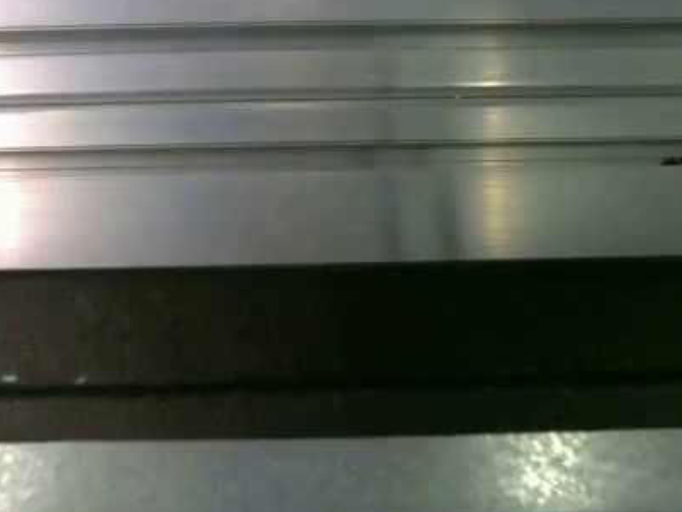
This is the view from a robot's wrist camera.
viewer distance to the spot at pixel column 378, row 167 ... 23.6 centimeters
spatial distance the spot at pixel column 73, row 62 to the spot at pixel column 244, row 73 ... 5.8 centimeters
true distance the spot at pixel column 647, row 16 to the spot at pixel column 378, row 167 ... 10.7 centimeters
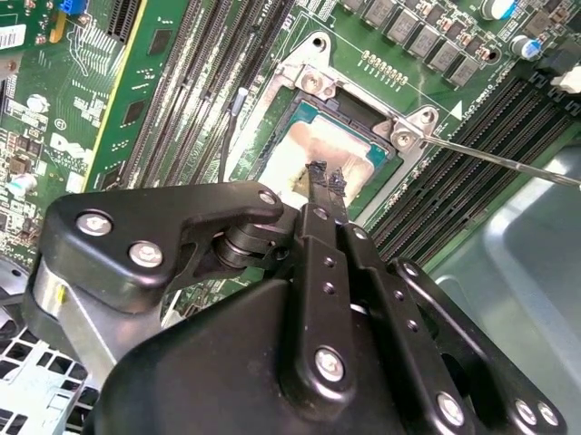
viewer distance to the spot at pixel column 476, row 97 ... 15.0 centimeters
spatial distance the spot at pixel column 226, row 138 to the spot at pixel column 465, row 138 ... 10.4 centimeters
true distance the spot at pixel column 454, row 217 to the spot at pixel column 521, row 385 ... 10.5 centimeters
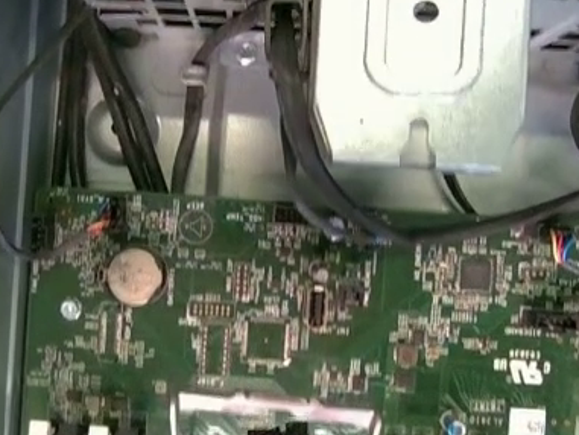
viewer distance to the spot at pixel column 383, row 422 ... 22.2 centimeters
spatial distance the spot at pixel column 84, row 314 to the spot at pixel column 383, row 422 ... 11.5 centimeters
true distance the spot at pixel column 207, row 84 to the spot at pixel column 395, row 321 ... 11.4 centimeters
